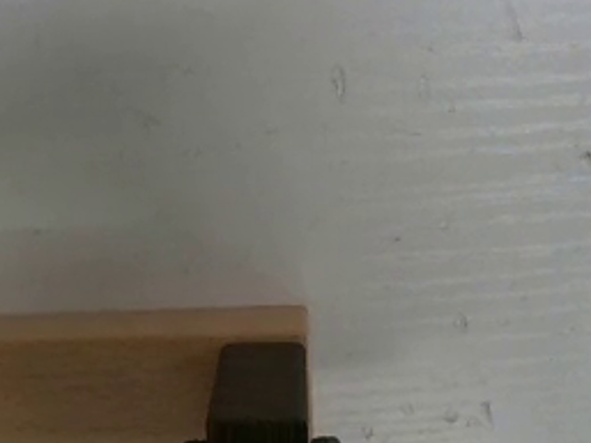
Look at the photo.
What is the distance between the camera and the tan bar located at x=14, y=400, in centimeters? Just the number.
16.0

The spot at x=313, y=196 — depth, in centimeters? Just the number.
16.5

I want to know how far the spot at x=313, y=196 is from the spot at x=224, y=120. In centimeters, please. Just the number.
2.1

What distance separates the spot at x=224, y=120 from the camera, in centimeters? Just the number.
16.2

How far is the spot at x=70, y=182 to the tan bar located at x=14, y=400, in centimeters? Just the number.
4.0

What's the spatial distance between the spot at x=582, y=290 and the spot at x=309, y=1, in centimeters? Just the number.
7.1

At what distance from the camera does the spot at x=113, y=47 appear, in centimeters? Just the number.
15.9

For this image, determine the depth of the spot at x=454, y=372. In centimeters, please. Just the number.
17.2

